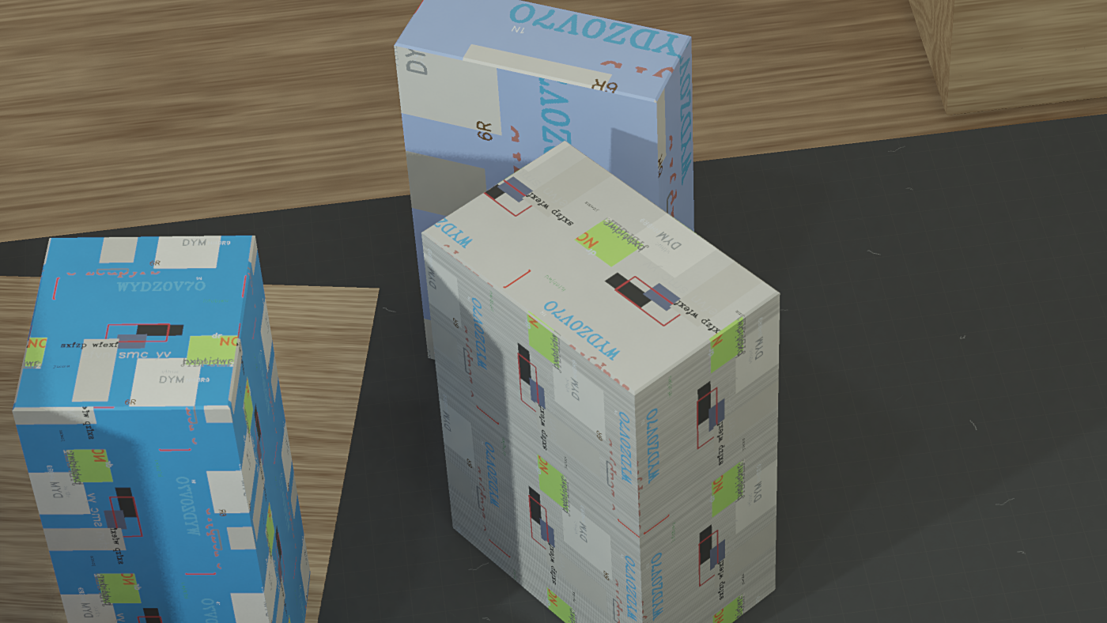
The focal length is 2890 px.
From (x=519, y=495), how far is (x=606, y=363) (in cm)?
11.3

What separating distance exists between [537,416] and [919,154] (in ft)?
1.008

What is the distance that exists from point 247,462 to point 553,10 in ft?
0.716

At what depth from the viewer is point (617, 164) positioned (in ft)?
3.417

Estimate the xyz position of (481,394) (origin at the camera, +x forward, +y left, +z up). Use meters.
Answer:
(1.014, 0.025, -0.029)

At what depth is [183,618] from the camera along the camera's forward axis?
0.978 metres

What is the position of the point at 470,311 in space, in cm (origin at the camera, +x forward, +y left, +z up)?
(98.7, 2.8, 0.0)

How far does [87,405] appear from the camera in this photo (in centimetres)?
90.5

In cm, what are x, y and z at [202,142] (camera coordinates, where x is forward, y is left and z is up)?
(224.2, 27.2, 13.1)

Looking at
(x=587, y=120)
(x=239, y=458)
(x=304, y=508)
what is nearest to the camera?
(x=239, y=458)

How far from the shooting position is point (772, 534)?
1043 millimetres

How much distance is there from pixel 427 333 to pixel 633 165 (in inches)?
5.79

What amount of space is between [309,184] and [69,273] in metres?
1.260

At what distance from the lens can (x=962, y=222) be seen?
1.199 m

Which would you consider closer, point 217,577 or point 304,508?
point 217,577

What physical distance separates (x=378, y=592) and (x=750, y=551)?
0.466 ft

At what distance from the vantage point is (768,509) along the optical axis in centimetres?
103.1

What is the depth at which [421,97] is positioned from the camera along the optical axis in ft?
3.460

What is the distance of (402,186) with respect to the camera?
2.197m

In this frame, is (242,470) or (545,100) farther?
(545,100)

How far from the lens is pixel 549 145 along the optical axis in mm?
1047

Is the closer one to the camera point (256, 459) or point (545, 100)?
point (256, 459)

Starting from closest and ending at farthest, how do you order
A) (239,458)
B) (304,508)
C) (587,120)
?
1. (239,458)
2. (587,120)
3. (304,508)
